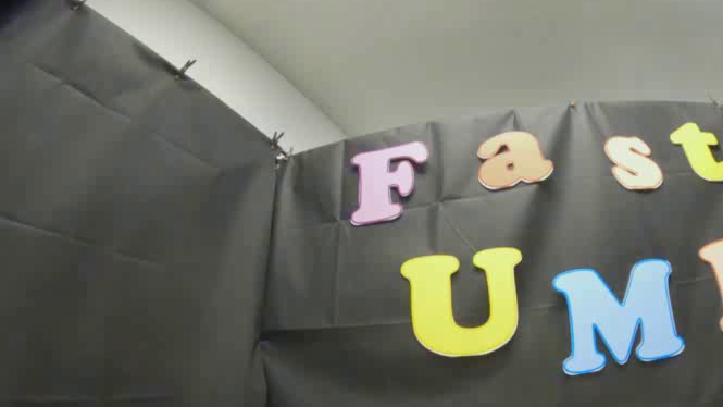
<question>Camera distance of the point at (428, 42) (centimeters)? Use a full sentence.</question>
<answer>From the viewpoint of this photo, the point at (428, 42) is 240.4 cm away.</answer>
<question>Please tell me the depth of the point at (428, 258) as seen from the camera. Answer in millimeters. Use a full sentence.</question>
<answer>The point at (428, 258) has a depth from the camera of 1001 mm.</answer>
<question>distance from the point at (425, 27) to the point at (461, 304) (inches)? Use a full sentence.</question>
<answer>As the crow flies, the point at (425, 27) to the point at (461, 304) is 90.8 in.</answer>
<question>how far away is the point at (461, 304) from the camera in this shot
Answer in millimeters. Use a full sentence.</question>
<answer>The point at (461, 304) appears at a camera distance of 882 mm.</answer>
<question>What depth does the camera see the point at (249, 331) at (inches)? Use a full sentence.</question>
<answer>The estimated depth of the point at (249, 331) from the camera is 42.8 in.</answer>
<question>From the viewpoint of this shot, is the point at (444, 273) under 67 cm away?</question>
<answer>no</answer>
